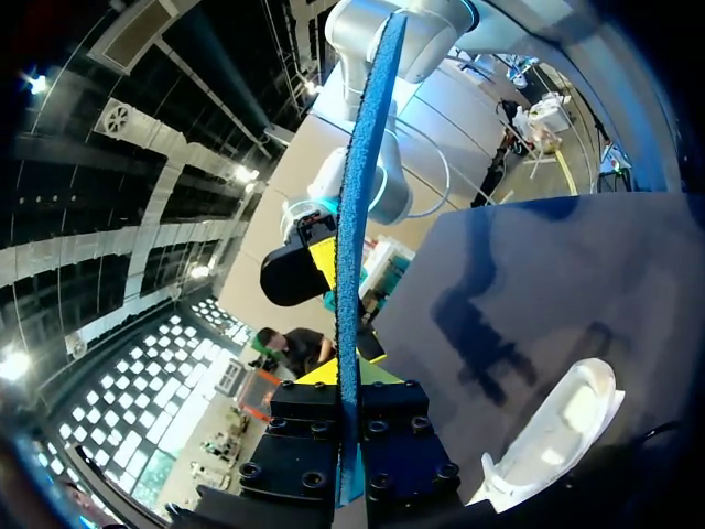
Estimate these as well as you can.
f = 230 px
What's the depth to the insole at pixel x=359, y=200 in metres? 0.07
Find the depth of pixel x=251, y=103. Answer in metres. 4.28
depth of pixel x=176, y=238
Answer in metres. 5.05
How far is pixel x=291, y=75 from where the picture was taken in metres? 4.61
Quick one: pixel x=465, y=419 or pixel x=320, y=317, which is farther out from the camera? pixel x=320, y=317
